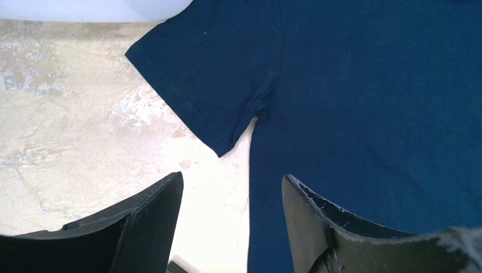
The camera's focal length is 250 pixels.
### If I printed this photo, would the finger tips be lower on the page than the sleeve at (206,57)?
yes

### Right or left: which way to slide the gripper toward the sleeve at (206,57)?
left

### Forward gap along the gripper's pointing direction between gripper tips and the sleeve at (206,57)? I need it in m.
0.191 metres

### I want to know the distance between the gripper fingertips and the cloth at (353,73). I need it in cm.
22.7 centimetres

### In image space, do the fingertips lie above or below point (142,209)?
above

